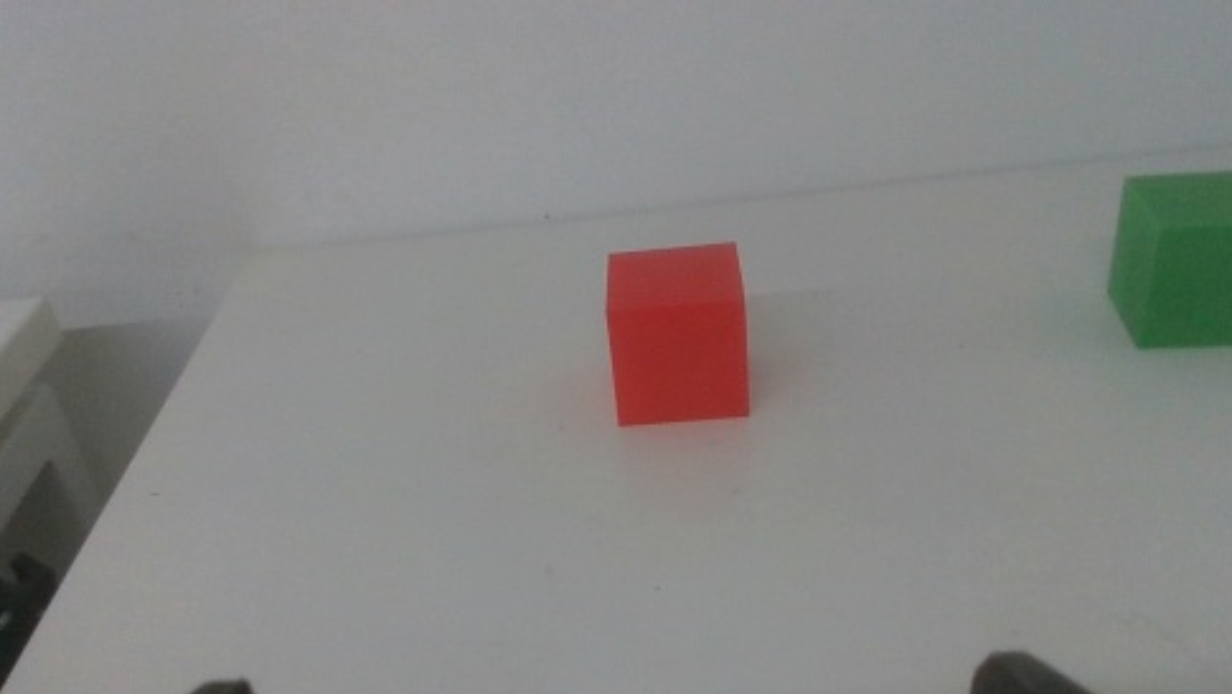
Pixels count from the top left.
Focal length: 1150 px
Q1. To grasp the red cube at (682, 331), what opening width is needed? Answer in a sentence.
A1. A grasp on the red cube at (682, 331) requires a jaw opening of about 5 centimetres.

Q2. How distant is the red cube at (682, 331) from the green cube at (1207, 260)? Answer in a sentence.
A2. The distance from the green cube at (1207, 260) to the red cube at (682, 331) is 20 centimetres.

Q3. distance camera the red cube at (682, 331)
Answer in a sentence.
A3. Looking through the camera, the red cube at (682, 331) is about 43 centimetres away.

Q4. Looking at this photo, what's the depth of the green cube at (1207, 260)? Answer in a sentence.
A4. The distance between the lens and the green cube at (1207, 260) is 43 centimetres.

